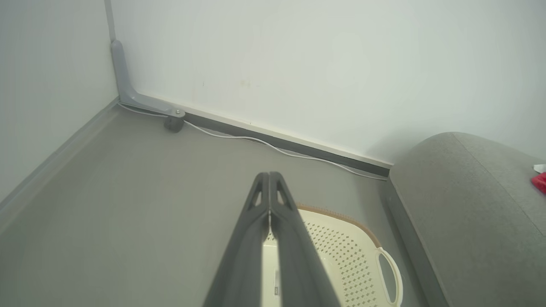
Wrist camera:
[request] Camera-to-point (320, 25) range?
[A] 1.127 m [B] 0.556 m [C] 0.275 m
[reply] [B]
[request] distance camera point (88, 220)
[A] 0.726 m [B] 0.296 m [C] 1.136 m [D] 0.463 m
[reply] [D]
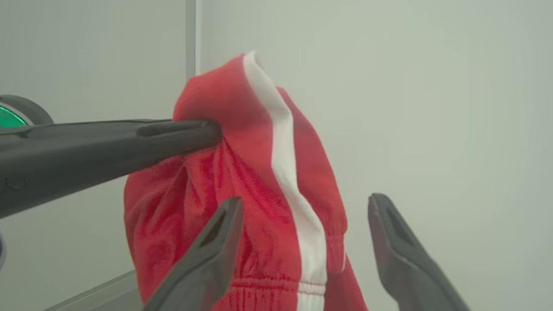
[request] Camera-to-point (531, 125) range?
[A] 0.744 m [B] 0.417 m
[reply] [B]
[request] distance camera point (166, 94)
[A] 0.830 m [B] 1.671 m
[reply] [A]
